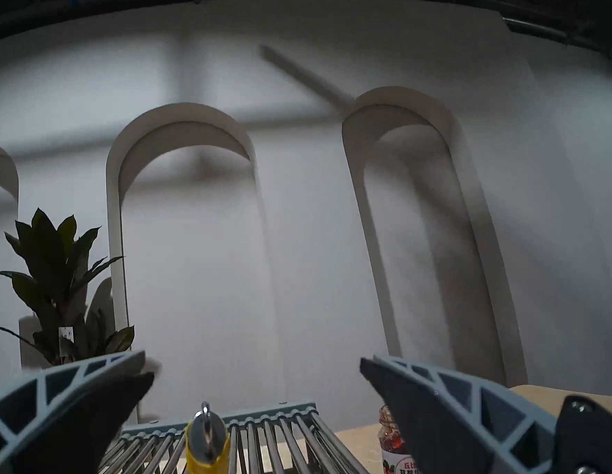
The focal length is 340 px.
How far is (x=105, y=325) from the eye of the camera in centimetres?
139.1

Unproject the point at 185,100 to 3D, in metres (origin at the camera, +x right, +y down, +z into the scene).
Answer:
(-0.656, -0.771, 1.808)

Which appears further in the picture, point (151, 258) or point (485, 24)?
point (485, 24)

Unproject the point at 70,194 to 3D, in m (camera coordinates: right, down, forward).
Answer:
(-1.188, -0.233, 1.543)

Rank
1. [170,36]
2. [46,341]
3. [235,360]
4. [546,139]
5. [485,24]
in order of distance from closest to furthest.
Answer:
[46,341] → [235,360] → [170,36] → [546,139] → [485,24]

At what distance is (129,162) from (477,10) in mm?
2788

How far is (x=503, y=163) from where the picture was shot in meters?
2.086

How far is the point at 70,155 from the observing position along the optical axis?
1596 mm

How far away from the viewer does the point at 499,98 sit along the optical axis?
224.1 centimetres

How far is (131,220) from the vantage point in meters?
1.757

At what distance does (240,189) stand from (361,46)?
3.941ft

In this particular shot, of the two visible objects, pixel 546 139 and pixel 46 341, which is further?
pixel 546 139

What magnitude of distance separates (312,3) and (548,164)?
1861mm

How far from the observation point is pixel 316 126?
6.265 ft

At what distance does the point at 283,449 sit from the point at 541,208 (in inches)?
87.86

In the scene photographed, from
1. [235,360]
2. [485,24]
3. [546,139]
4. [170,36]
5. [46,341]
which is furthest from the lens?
[485,24]

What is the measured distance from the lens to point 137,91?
1.771 metres

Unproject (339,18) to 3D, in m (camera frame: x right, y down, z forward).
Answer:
(0.244, -1.434, 2.178)

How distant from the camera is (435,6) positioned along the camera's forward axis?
2403 mm

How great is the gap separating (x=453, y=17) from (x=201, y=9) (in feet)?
5.861

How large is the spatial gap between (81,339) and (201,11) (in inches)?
80.47

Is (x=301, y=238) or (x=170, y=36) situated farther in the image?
(x=170, y=36)

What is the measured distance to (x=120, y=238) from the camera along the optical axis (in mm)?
1694
